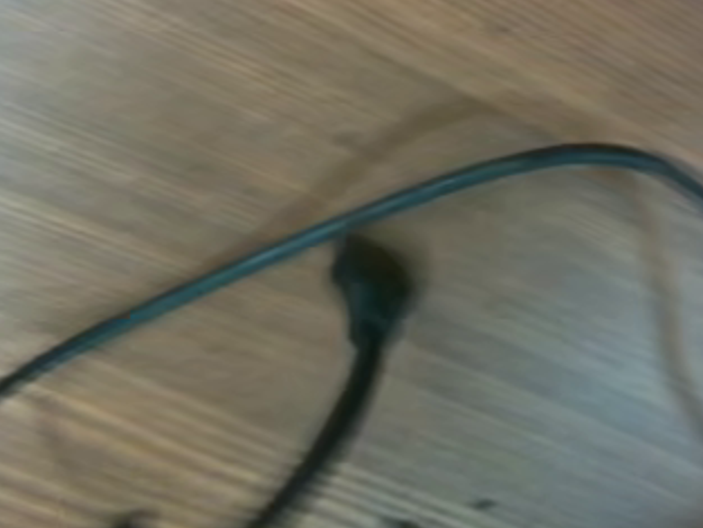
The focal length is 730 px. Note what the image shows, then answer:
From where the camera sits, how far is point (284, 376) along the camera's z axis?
0.769ft

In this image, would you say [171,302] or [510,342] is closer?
[171,302]

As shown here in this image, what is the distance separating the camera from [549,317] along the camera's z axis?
0.818 ft

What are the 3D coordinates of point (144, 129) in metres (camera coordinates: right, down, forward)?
(-0.060, -0.039, 0.209)

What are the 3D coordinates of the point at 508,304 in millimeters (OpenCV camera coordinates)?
(51, 13, 245)

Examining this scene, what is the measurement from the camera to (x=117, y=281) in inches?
8.52

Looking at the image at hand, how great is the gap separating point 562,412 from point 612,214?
0.227 feet

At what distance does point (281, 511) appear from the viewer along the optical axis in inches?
9.64

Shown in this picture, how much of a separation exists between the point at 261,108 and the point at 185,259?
0.166ft

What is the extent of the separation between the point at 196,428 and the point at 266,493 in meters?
0.034

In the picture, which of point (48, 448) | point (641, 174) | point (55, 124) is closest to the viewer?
point (55, 124)

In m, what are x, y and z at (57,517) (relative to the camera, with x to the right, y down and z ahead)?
(-0.097, 0.084, 0.229)

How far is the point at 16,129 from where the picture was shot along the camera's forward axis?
20.1 cm

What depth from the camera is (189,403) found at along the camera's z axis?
0.229 m

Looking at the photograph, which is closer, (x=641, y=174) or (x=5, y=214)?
(x=5, y=214)

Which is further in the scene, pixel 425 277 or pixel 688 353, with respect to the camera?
pixel 688 353

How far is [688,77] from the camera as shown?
0.241 meters

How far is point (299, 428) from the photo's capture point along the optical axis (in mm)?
239

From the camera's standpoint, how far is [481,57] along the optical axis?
8.87 inches

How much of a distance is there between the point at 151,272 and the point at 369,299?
69 mm

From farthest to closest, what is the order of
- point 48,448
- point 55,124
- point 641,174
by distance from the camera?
point 641,174 → point 48,448 → point 55,124

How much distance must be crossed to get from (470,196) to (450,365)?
0.056 meters

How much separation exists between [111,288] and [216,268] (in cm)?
3.3
